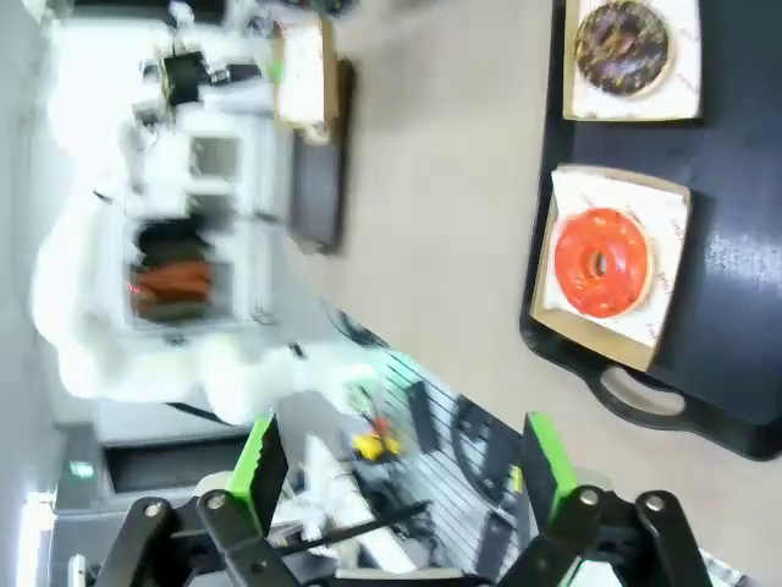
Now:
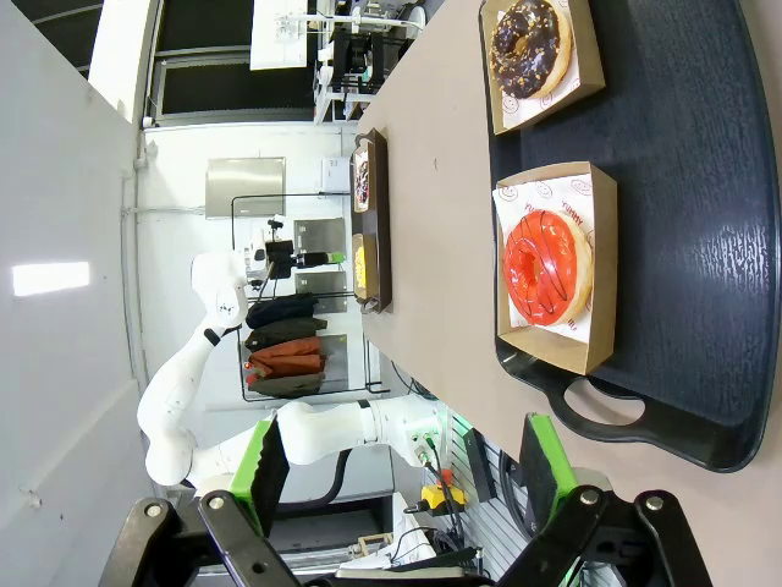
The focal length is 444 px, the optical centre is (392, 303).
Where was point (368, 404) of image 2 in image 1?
[300, 351]
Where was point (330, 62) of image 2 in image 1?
out of view
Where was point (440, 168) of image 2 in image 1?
[444, 122]
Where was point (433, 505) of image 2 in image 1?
[369, 456]
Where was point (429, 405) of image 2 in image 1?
[364, 352]
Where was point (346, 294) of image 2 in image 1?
[236, 217]
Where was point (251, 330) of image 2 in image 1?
[139, 253]
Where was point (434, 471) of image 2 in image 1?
[370, 420]
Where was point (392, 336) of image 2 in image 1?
[341, 284]
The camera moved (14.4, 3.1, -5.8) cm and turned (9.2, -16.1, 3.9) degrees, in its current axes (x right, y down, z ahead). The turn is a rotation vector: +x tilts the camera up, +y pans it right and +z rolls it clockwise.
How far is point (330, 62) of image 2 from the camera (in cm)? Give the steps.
Match in image 1: out of view, so can't triangulate
Depth by eye ≈ 277.2 cm
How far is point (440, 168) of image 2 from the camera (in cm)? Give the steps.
Match in image 1: (444, 122)
Lens distortion: too large to triangulate
Depth by eye ≈ 60.9 cm
